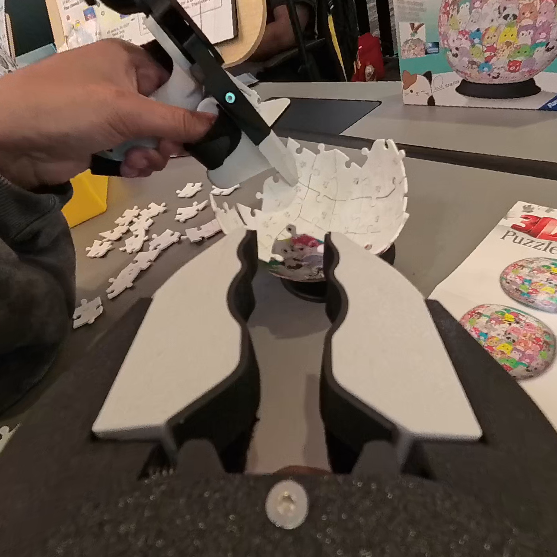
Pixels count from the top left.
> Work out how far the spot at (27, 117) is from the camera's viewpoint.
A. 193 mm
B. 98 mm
A
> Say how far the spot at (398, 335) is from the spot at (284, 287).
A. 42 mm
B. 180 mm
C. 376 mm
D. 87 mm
B
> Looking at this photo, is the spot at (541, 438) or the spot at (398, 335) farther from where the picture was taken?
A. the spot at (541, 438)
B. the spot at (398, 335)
B
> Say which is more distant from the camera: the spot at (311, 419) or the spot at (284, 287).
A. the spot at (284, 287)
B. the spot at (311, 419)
A
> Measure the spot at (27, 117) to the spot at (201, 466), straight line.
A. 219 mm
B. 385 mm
A
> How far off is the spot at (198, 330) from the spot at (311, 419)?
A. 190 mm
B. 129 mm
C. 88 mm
B
